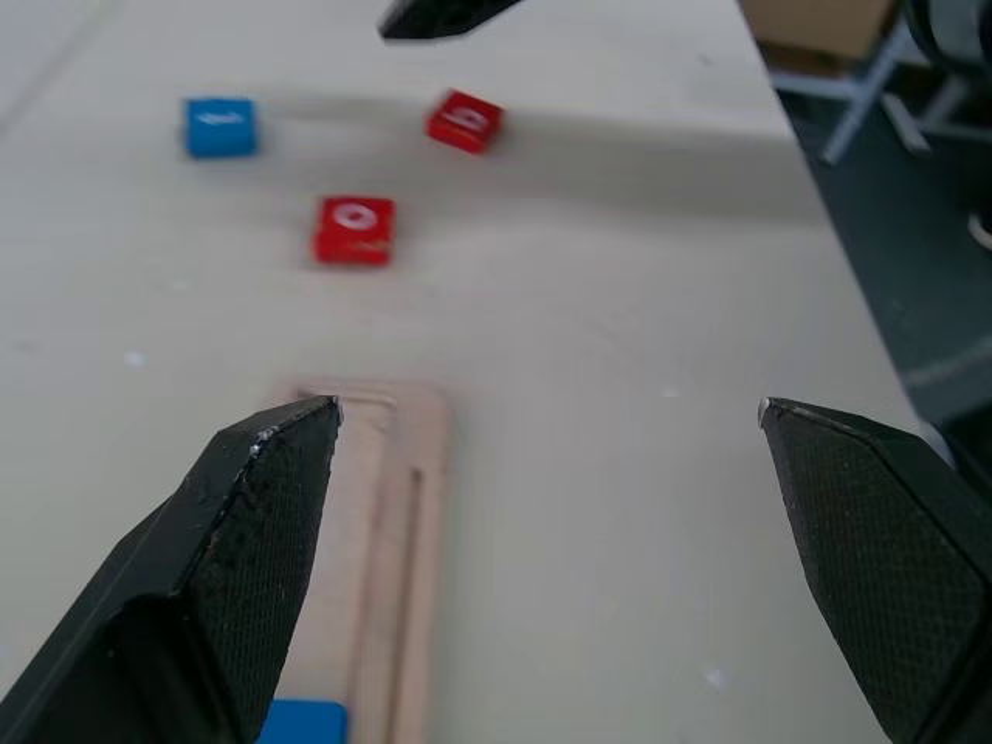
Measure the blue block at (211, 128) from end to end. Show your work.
Real span: about 2.9 cm
Edge pixels: (186, 128), (256, 128)
Span in pixels = 256 - 186 = 70 px
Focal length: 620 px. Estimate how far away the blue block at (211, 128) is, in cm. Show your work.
Distance = focal length * real span / span in pixels = 620 * 2.9 / 70 = 25.7 cm
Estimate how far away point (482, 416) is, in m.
0.205
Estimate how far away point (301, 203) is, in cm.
25.0
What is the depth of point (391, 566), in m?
0.170
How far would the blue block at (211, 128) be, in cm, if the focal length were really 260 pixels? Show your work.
Distance = focal length * real span / span in pixels = 260 * 2.9 / 70 = 10.8 cm
